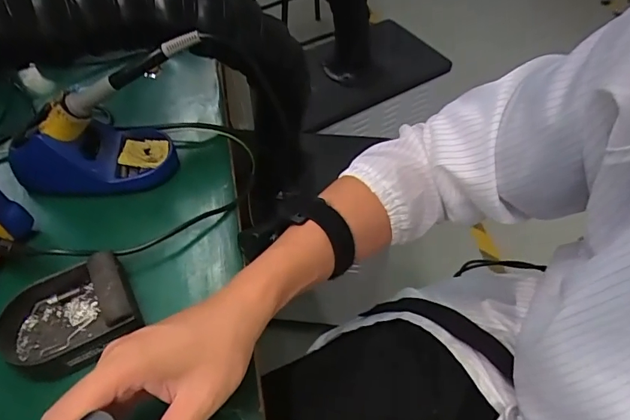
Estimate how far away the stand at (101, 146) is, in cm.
44.7
